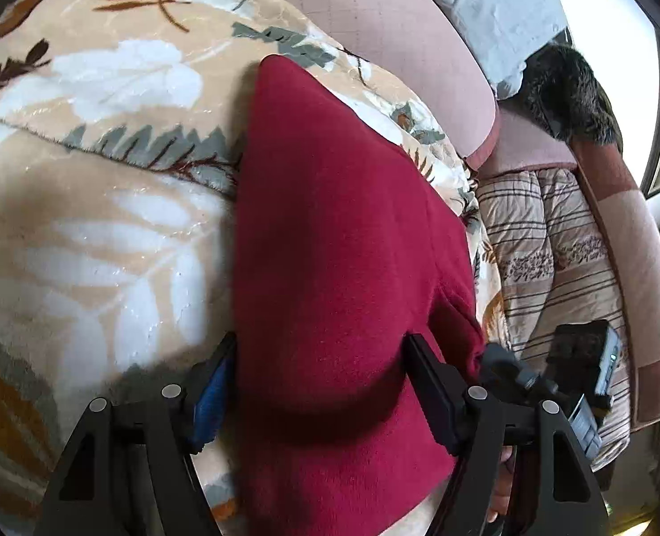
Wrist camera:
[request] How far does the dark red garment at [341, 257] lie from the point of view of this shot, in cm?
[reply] 10.3
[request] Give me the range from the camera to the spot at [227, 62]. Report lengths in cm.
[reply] 15.1
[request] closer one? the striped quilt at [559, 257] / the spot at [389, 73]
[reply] spot at [389, 73]
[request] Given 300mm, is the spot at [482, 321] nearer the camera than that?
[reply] nope
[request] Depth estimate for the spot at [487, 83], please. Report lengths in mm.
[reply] 463
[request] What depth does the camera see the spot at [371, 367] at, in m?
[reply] 0.095
